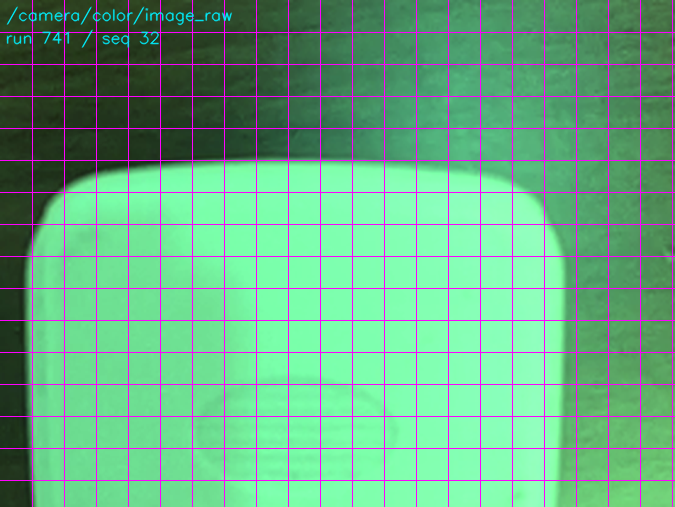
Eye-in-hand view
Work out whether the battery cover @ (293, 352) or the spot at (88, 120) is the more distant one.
spot at (88, 120)

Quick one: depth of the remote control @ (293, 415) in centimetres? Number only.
7.5

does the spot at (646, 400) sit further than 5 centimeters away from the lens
Yep.

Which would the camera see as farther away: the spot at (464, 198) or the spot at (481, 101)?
spot at (481, 101)

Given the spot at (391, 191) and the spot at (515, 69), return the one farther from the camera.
spot at (515, 69)

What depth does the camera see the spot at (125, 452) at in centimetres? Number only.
7.4

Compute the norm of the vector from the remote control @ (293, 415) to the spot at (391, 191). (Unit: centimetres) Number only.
2.3

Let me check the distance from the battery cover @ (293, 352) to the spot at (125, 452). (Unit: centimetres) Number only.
1.9

